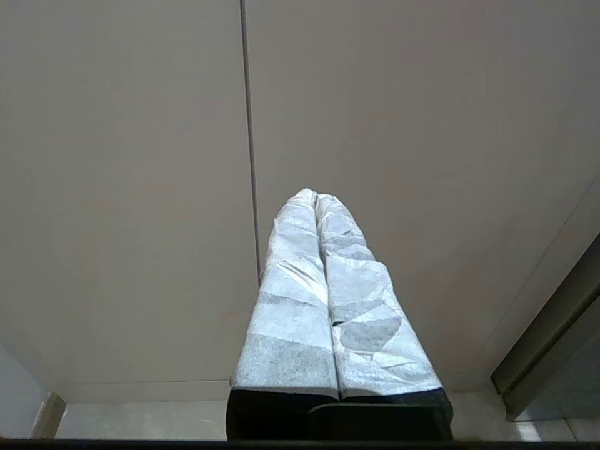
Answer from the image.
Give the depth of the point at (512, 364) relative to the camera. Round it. 88 centimetres.
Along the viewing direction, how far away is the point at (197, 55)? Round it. Maybe 40 centimetres.
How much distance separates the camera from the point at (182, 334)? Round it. Close to 78 centimetres.
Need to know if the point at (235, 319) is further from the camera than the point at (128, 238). Yes.
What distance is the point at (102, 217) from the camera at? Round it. Close to 56 centimetres.
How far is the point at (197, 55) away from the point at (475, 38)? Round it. Best guess: 27 centimetres.
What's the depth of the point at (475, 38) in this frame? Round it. Estimated at 40 centimetres.
